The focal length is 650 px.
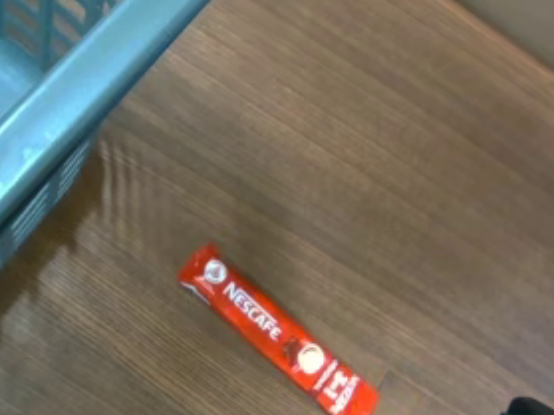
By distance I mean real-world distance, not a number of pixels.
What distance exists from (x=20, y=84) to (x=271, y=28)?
194 mm

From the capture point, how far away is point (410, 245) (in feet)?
1.58

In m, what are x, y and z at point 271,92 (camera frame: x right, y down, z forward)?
(-0.006, -0.085, 0.482)

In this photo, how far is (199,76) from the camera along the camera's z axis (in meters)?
0.47

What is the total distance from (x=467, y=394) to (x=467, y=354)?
0.03m

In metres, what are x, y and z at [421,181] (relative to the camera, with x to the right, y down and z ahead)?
(0.104, -0.019, 0.498)

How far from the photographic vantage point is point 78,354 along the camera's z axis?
393 mm

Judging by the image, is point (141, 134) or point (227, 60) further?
point (227, 60)

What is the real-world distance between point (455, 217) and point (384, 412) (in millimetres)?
152

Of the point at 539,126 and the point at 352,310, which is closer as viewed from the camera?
the point at 352,310

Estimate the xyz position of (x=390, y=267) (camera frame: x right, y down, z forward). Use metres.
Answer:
(0.078, 0.042, 0.473)

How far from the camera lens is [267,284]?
442mm

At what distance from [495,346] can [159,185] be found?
261 millimetres

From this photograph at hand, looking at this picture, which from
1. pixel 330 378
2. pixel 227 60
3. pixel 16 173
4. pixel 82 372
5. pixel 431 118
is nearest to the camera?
pixel 16 173

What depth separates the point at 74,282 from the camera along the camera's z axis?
404 millimetres

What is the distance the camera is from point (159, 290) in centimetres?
41.9

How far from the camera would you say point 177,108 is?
45.7 centimetres

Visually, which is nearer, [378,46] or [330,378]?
[330,378]

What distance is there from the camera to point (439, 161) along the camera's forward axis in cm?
50.7

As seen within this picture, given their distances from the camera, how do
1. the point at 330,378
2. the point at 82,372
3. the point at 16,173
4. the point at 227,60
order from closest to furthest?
the point at 16,173 < the point at 82,372 < the point at 330,378 < the point at 227,60

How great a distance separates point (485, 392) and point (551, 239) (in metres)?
0.13

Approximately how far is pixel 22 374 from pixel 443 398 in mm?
280

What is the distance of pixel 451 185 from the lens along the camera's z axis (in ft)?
1.66
